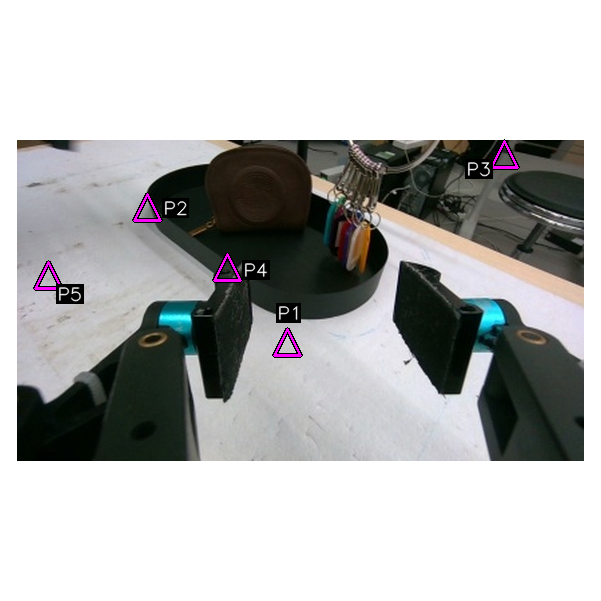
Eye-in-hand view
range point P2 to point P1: 269 mm
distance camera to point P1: 227 mm
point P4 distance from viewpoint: 253 mm
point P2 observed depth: 360 mm
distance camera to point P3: 1327 mm
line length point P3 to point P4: 1604 mm
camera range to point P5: 263 mm
